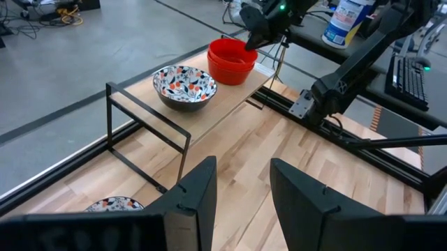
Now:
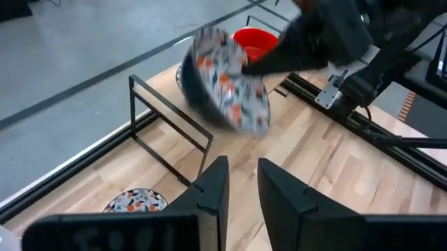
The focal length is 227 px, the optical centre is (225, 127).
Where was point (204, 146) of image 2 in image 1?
[183, 146]
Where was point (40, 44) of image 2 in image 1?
[10, 75]
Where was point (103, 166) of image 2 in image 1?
[76, 179]
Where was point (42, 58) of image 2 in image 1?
[12, 89]
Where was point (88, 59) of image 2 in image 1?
[63, 89]
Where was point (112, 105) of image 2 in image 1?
[88, 134]
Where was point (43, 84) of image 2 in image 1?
[12, 115]
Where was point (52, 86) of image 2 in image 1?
[22, 116]
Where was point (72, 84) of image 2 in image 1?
[45, 114]
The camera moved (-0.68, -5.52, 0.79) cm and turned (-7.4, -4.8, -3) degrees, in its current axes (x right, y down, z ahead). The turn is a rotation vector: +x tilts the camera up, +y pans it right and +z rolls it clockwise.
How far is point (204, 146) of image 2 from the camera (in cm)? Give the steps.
In image 1: (183, 146)
Lens distortion: small
Corrected for the turn = (183, 146) rotated by (7.4, 4.8, 3) degrees = (202, 115)
Disparity in y = 115 - 146 = -31 px
Pixels from centre = 115 - 127 = -12 px
Depth = (focal length * move down - pixels from centre * move ahead) / disparity = (227 * (-5.52) - (-12) * 0.79) / (-31) = (-1253.04 - (-9.48)) / (-31) = -1243.56 / (-31) = 40.1 cm
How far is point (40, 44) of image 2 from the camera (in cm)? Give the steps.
In image 1: (10, 75)
Lens distortion: small
Corrected for the turn = (10, 75) rotated by (7.4, 4.8, 3) degrees = (39, 37)
Disparity in y = 37 - 44 = -7 px, too small to triangulate
Depth by eye: about 213.8 cm
